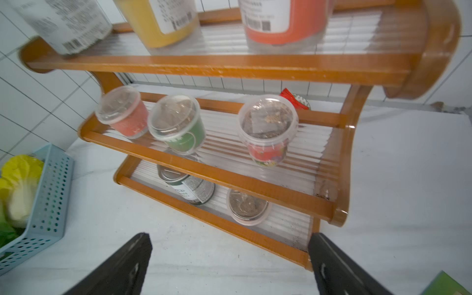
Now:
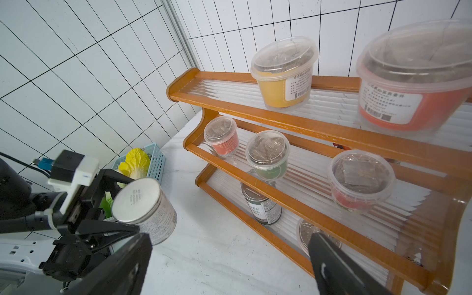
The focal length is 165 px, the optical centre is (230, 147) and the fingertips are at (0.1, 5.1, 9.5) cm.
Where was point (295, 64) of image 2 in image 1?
out of view
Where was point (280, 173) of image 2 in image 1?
[195, 142]
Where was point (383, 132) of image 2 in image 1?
[269, 51]
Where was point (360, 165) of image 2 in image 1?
[266, 112]
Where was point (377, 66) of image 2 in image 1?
out of view
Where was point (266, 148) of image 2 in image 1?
[172, 114]
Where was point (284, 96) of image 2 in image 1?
[157, 25]
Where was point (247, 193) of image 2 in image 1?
[166, 175]
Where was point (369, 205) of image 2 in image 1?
[279, 151]
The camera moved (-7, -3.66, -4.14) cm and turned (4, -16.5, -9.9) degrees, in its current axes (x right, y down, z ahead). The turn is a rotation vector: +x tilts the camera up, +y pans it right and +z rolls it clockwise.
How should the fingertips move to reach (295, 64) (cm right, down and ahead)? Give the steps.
Match in image 1: out of view, so can't triangulate
Depth ~ 18.0 cm
Right of the camera ~ 7.1 cm
Down from the camera ~ -8.5 cm
From the fingertips = (right, down, depth) - fingertips = (7.1, -8.5, 18.0) - (0.1, 5.1, 9.5) = (7.0, -13.6, 8.5) cm
Between the fingers? no
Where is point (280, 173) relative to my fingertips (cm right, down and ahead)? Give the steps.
Match in image 1: (195, 142)
Lens distortion: small
Corrected for the turn = (195, 142) rotated by (-4, 16.5, 9.9) degrees = (243, 152)
Disparity in x = 243 - 280 = -37 px
Pixels from centre = 243 - 230 = 13 px
Depth = (focal length * move right - pixels from centre * move ahead) / disparity = (165 * (-7) - 13 * (-4.14)) / (-37) = (-1155 - (-53.82)) / (-37) = -1101.18 / (-37) = 29.8 cm
Right of the camera ~ 9.0 cm
Down from the camera ~ 4.4 cm
From the fingertips = (right, down, depth) - fingertips = (9.0, 4.4, 29.8) - (0.1, 5.1, 9.5) = (8.9, -0.7, 20.3) cm
Between the fingers? no
